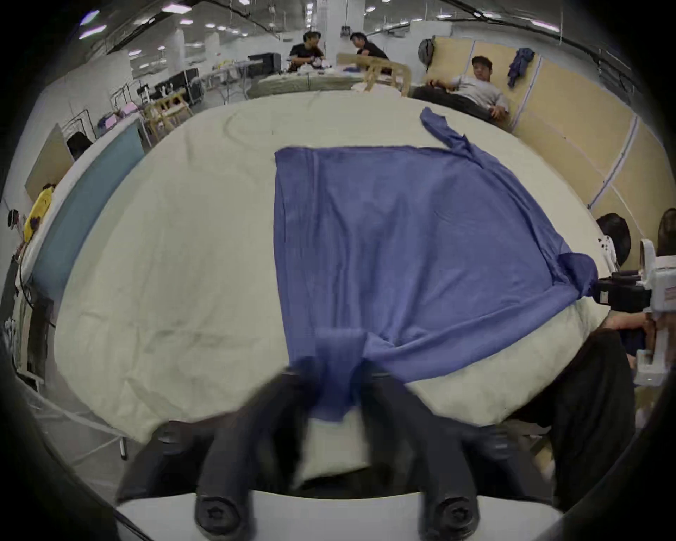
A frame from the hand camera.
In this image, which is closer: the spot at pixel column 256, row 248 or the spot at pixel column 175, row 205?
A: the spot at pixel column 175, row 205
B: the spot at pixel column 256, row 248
B

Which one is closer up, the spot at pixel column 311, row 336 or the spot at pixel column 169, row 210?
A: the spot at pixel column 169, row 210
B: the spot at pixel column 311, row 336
B

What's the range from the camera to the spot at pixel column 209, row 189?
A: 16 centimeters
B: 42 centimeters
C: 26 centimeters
C

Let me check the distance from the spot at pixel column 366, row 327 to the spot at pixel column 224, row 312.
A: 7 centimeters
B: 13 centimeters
B

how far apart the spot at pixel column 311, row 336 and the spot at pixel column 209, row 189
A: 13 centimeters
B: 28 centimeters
B

